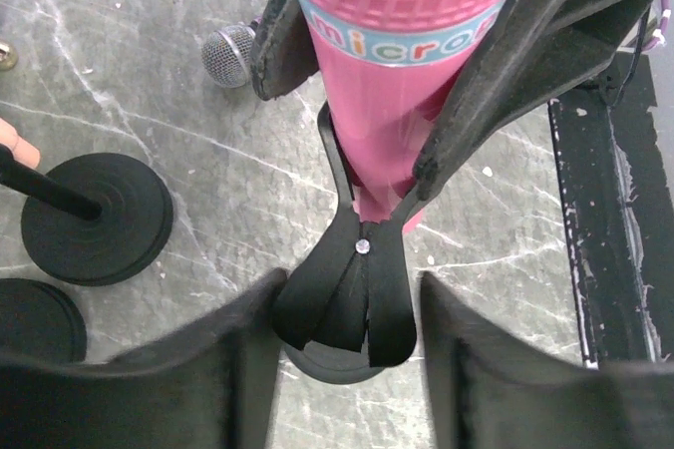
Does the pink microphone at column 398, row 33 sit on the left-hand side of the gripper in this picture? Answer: no
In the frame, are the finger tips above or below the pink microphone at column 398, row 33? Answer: below
